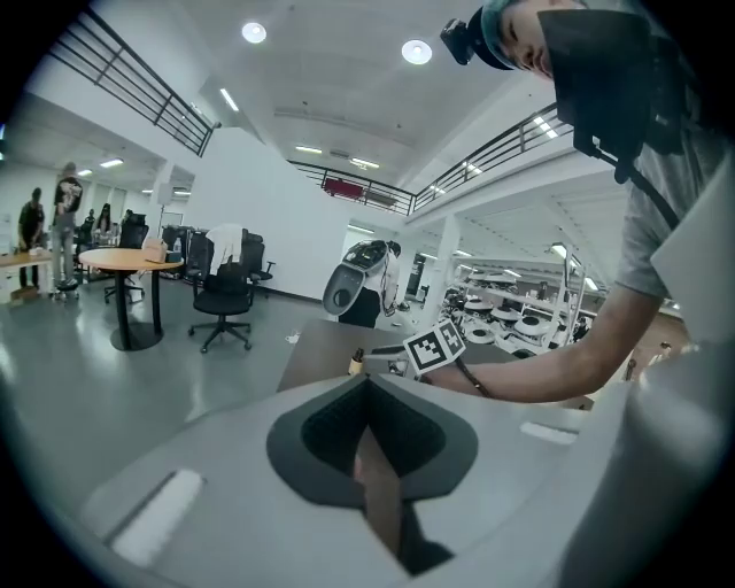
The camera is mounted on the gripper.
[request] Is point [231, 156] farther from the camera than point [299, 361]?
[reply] yes
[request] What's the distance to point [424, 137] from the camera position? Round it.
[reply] 15 feet
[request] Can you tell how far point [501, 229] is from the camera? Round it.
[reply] 10 feet
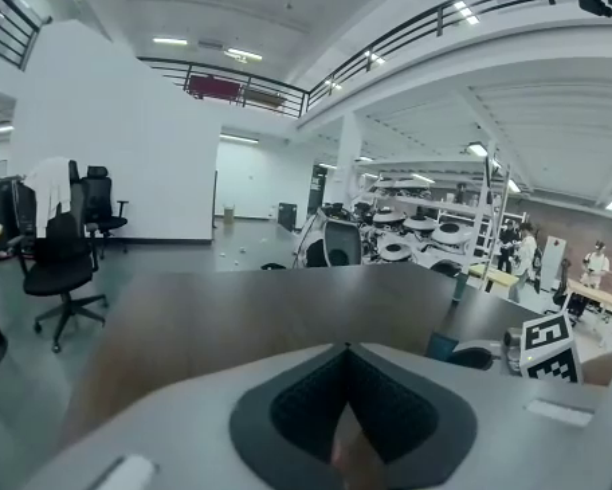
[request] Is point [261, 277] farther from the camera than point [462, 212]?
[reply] no
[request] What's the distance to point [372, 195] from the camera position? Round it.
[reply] 8 feet
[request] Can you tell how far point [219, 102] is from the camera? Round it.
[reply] 13 feet
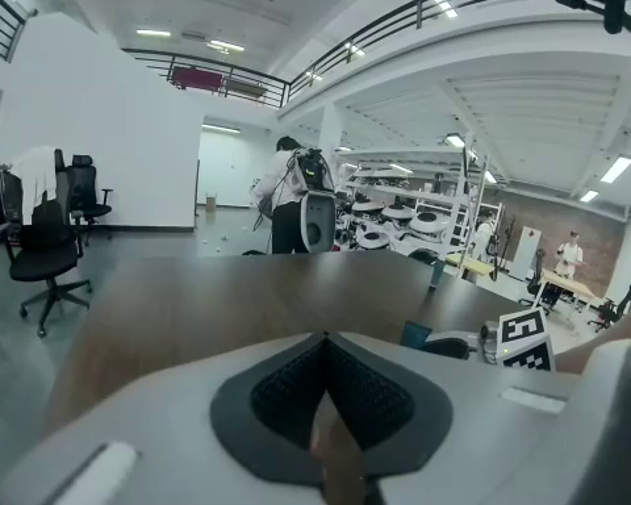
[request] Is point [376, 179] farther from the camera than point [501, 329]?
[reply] yes
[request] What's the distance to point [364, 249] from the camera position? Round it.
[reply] 8 feet
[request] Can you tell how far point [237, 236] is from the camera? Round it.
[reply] 11 feet
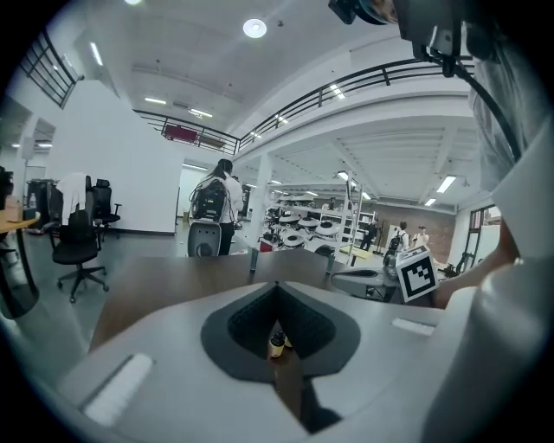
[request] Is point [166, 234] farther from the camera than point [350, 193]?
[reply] yes
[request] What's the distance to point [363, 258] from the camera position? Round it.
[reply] 7 feet
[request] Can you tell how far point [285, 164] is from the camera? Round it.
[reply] 14 feet
